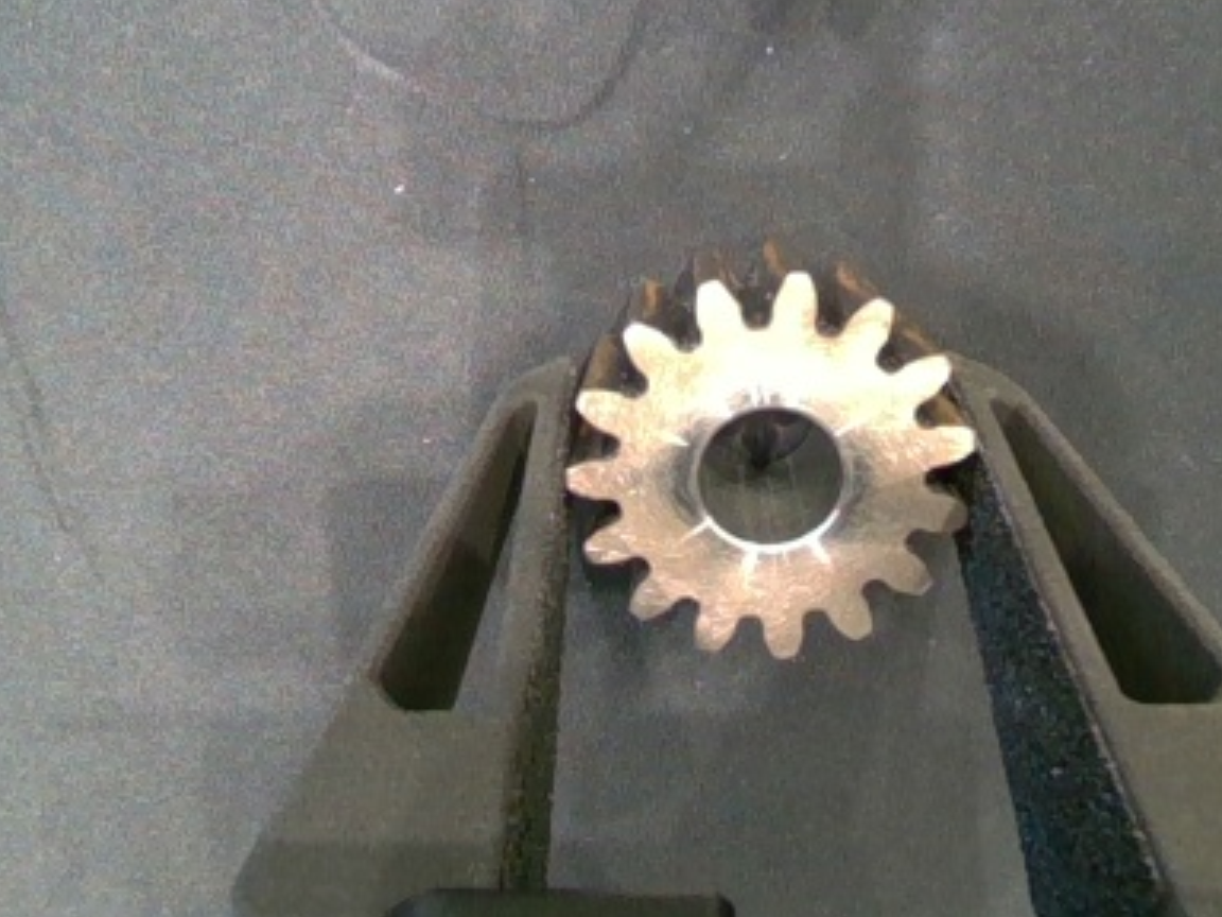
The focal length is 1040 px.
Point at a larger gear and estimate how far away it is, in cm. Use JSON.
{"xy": [774, 396], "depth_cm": 10.2}
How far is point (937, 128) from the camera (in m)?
0.12
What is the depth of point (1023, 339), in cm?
12.4
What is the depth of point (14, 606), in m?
0.14
